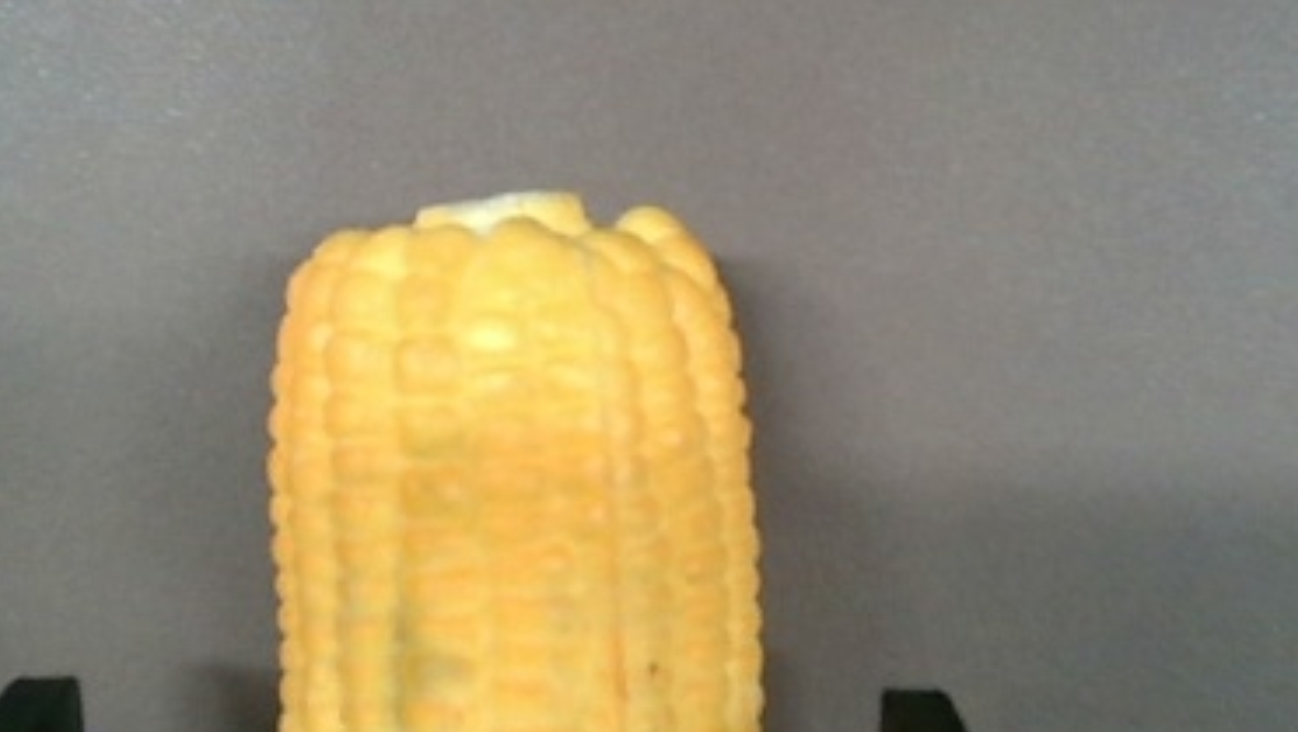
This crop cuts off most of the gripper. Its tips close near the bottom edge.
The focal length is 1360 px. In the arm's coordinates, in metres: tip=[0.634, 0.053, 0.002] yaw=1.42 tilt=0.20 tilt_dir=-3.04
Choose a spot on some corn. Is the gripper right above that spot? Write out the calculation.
Corn: pixel (516, 544)
Where the gripper would land: (493, 719)
Offset right in the image ≈ 0.006 m
Offset up in the image ≈ 0.027 m
Image right, in the arm's axes = (cos(yaw), sin(yaw)) = (cos(1.42), sin(1.42)) = (0.150, 0.989)
Image up, in the arm's axes = (-sin(yaw), cos(yaw)) = (-0.989, 0.150)
Move = offset right × image right + offset up × image up = 0.006 × (0.150, 0.989) + 0.027 × (-0.989, 0.150) = (-0.026, 0.010) m
New position = tip + move = (0.634, 0.053) + (-0.026, 0.010) = (0.608, 0.063) m
Length of the move = √((-0.026)² + 0.010²) = 0.028 m
Lined up (within 0.02 m)? 0.028 ≥ 0.02, so no
